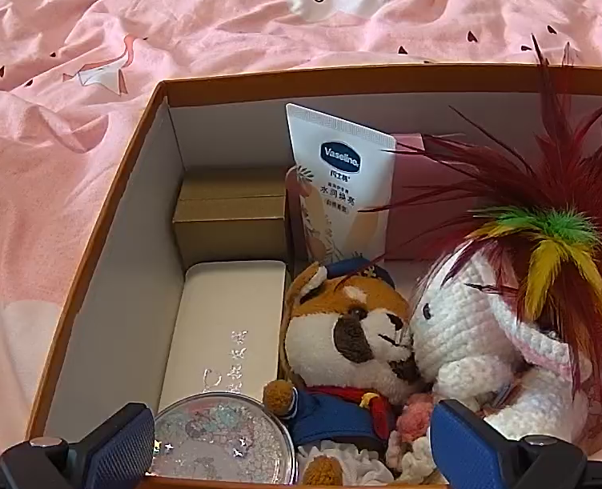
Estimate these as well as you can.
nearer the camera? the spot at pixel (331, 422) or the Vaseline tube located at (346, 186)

the spot at pixel (331, 422)

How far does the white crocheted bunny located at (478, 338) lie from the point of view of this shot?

21.5cm

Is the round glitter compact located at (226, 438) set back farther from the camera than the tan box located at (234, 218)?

no

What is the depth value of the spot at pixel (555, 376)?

19.7cm

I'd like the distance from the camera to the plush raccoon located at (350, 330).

24.6cm

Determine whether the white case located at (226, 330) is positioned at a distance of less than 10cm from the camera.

no

